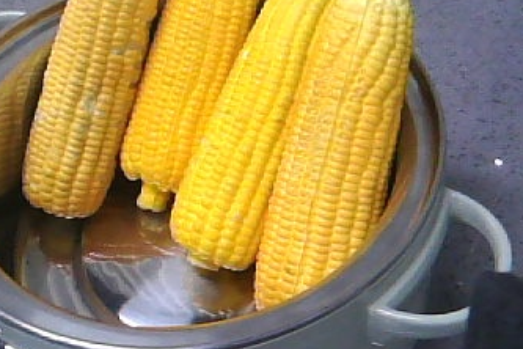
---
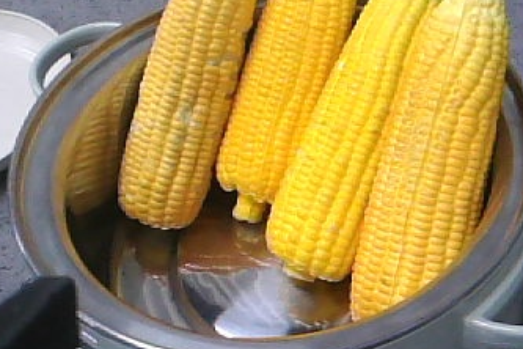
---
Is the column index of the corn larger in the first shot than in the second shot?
no

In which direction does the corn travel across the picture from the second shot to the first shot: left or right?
left

